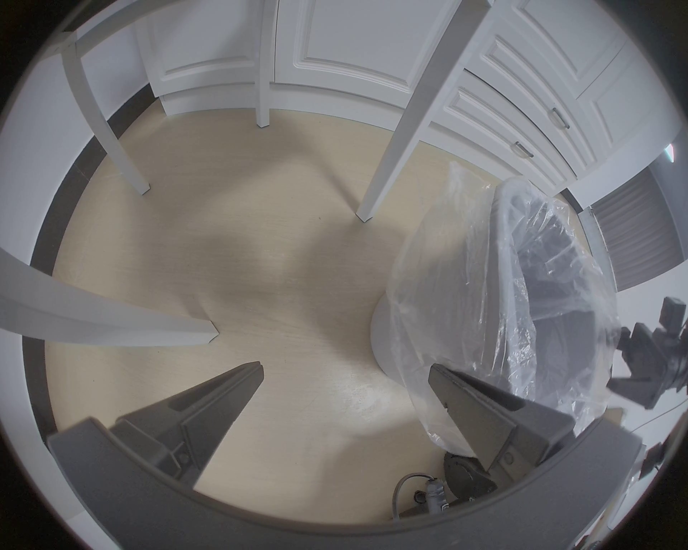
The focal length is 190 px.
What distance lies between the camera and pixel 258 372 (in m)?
0.091

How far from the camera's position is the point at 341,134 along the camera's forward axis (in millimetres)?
420

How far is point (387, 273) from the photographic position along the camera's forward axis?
0.326 meters

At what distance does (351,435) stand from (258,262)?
0.309 m

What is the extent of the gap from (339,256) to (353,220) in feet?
0.266

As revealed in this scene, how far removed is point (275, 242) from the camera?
0.298 m

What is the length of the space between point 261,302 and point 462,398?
0.882ft

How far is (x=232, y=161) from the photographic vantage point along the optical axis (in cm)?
32.7

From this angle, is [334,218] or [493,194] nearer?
[493,194]

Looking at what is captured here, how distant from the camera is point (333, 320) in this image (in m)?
0.281

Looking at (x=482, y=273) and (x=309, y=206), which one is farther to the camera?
(x=309, y=206)

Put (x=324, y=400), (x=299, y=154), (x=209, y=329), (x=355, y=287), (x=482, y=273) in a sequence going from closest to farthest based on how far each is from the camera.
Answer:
1. (x=482, y=273)
2. (x=209, y=329)
3. (x=324, y=400)
4. (x=355, y=287)
5. (x=299, y=154)

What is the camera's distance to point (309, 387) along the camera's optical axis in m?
0.242

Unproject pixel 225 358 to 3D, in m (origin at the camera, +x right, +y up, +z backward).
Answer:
(-0.173, -0.122, -0.228)

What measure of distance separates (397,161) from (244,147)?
360 millimetres

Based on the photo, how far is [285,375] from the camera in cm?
24.1

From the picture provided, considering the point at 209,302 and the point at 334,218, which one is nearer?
the point at 209,302

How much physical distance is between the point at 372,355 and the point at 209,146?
57.1 cm

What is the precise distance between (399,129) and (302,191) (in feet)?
0.715

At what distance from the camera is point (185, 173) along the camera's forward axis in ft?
0.969

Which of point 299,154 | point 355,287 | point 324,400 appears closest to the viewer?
point 324,400

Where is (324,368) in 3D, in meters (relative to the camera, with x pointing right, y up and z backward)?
(-0.029, -0.137, -0.255)

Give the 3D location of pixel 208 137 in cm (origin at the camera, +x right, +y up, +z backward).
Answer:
(-34.1, 34.7, -33.4)
